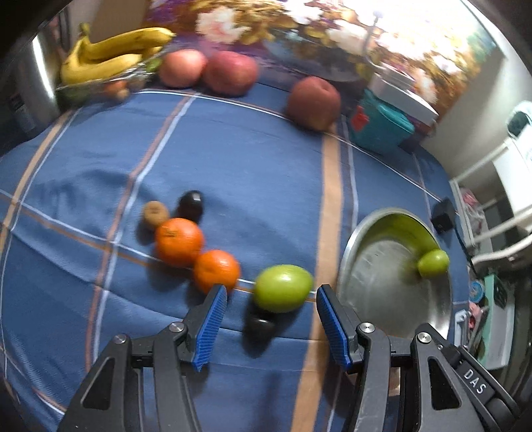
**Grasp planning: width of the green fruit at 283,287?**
4.8 centimetres

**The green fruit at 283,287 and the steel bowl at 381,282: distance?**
14.5 centimetres

